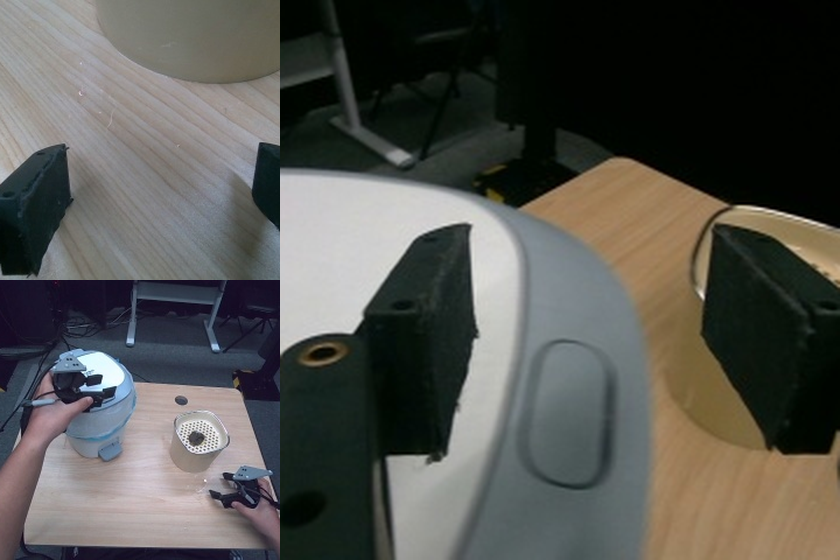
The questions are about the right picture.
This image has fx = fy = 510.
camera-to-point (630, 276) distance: 0.53 m.
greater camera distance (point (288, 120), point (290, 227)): Point (288, 120).
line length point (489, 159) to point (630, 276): 1.49 m.
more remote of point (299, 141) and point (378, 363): Point (299, 141).
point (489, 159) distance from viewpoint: 1.92 m.
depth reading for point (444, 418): 0.08 m.
